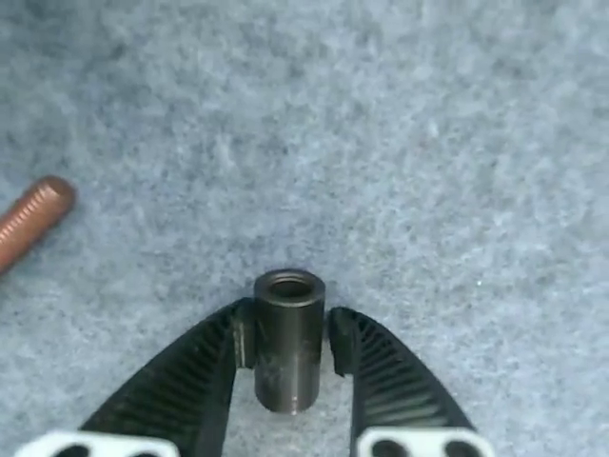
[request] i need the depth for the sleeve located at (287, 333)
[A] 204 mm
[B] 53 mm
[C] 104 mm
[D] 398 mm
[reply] C
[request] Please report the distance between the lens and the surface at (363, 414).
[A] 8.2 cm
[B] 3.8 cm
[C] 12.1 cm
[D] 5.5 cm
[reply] A
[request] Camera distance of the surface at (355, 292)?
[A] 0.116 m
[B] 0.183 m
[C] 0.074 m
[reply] A
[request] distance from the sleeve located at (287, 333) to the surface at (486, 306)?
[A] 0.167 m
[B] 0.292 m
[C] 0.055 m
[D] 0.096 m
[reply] C
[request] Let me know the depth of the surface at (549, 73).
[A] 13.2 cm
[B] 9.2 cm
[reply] B
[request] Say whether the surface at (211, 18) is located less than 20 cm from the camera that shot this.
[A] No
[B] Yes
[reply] B
